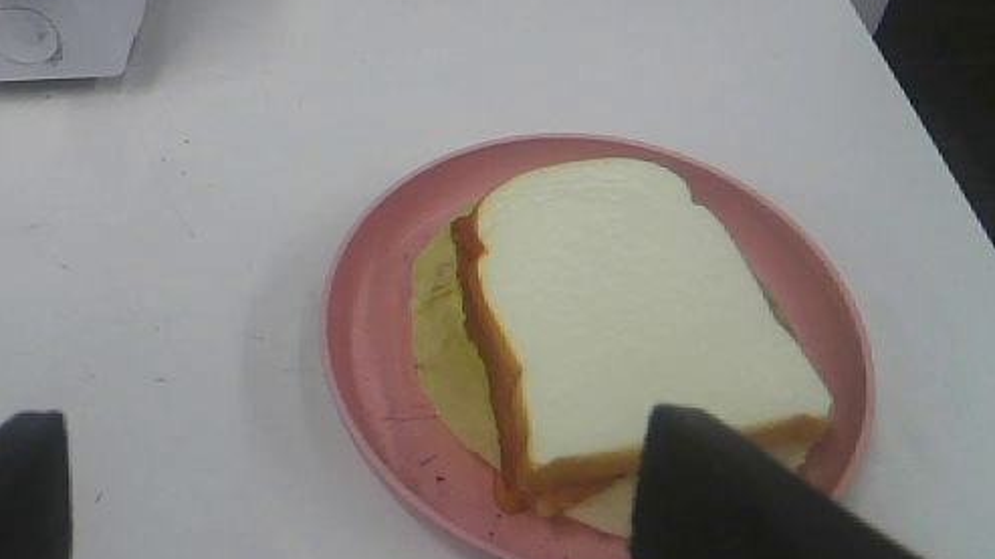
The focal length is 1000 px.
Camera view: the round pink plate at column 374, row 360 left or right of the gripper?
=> right
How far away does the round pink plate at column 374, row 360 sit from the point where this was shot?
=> 416 millimetres
